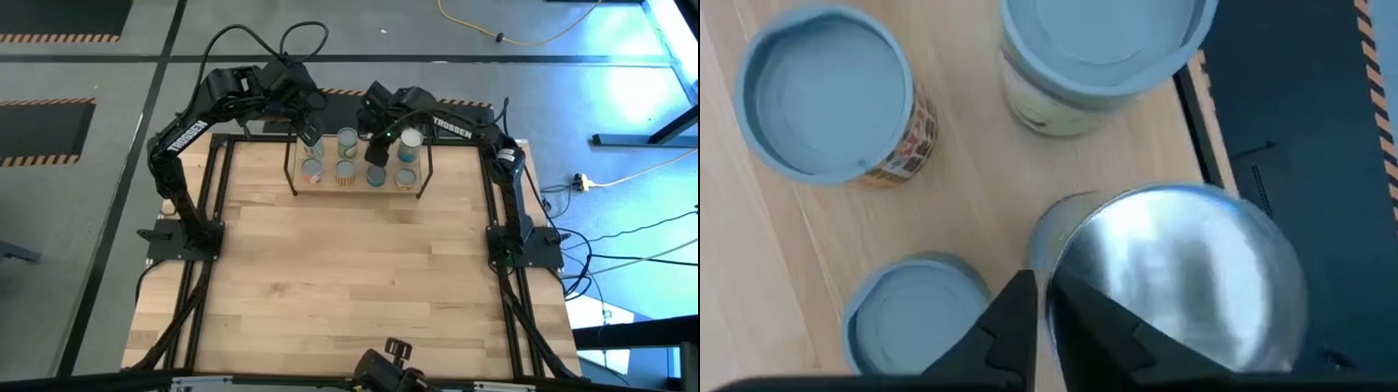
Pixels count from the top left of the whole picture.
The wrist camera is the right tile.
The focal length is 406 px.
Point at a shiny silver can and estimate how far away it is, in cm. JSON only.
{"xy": [1167, 281], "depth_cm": 10.7}
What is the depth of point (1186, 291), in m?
0.11
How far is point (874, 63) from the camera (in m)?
0.15
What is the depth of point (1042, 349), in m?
0.20
